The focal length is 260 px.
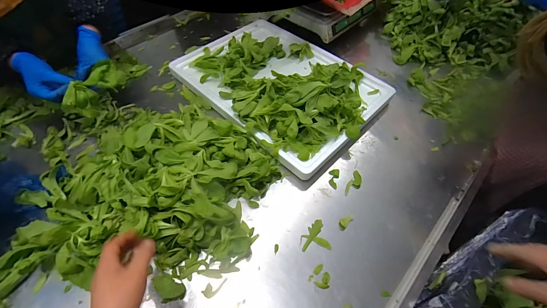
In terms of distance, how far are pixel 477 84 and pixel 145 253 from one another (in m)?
0.965

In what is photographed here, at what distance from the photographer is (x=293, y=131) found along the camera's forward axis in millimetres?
570

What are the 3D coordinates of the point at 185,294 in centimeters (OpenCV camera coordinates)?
(-15.2, 24.5, 45.1)

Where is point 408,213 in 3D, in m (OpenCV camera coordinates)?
(0.281, 0.123, 0.539)

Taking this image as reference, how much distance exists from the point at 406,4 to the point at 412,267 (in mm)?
877

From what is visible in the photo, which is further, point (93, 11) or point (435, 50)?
point (435, 50)

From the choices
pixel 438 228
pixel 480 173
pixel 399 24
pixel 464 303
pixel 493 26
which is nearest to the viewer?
pixel 464 303

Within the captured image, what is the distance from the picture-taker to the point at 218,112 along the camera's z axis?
69.4 cm

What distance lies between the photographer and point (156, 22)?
3.000 feet

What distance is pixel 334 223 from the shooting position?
52.6 cm

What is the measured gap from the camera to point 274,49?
0.802 m

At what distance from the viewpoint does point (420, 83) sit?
2.503 ft

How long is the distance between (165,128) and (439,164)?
0.633 meters

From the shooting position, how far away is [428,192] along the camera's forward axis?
565mm

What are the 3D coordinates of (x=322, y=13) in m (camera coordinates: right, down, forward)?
(0.151, -0.433, 0.802)

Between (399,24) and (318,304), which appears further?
(399,24)

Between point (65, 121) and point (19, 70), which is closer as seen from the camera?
point (19, 70)

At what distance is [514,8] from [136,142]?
1113 millimetres

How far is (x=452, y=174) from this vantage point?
0.603m

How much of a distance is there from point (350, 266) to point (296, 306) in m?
0.120

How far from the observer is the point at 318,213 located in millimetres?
540

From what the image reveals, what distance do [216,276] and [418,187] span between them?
1.502ft

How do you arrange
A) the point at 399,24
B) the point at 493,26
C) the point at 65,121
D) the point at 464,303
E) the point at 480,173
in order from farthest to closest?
the point at 399,24 > the point at 493,26 > the point at 65,121 > the point at 480,173 > the point at 464,303
